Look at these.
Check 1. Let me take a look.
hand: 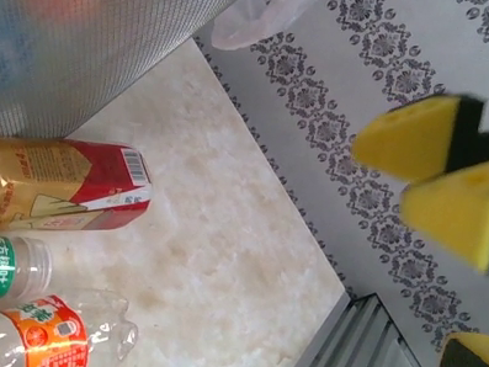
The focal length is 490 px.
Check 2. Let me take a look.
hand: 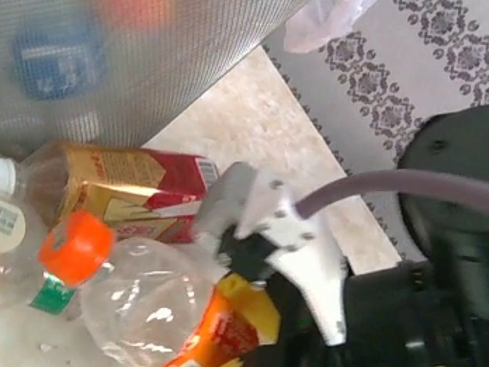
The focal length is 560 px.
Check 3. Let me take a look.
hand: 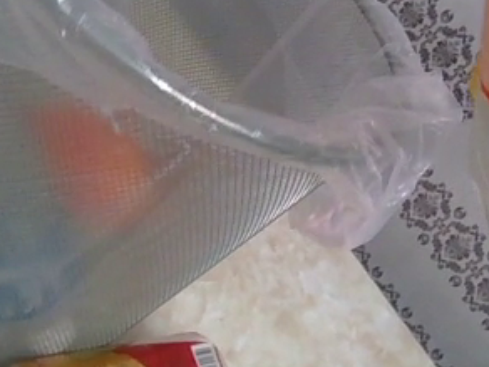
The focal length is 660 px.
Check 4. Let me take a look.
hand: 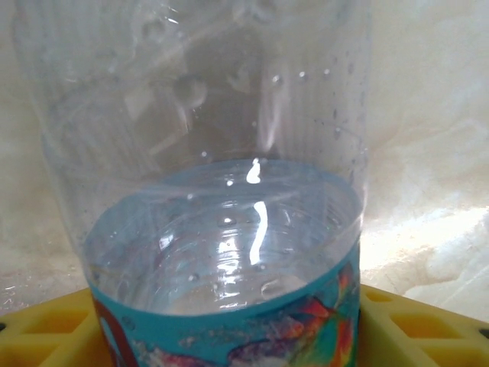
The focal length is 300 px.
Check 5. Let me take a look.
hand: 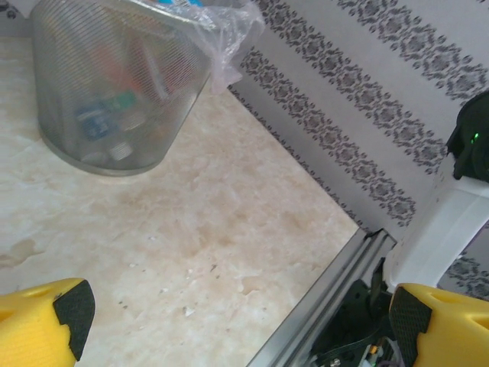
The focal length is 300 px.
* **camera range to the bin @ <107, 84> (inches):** 13.4
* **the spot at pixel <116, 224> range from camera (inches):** 16.9
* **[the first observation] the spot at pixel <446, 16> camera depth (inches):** 25.2
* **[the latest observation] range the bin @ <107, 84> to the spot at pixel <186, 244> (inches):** 9.8
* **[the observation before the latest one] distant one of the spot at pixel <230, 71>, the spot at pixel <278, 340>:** spot at pixel <230, 71>
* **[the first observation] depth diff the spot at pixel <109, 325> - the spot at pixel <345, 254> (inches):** -18.5
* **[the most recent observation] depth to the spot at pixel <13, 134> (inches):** 17.2
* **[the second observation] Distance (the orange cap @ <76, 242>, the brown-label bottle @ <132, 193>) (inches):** 5.9
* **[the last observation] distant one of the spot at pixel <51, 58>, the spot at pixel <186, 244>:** spot at pixel <186, 244>
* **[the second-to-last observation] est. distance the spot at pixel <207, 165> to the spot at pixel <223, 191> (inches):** 0.4
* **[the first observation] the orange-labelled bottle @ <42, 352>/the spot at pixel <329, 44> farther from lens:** spot at pixel <329, 44>
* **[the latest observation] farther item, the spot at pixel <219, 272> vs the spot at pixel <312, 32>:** spot at pixel <312, 32>
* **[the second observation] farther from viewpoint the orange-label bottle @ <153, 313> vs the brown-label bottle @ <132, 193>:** brown-label bottle
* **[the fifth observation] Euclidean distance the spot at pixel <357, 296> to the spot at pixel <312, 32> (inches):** 23.2
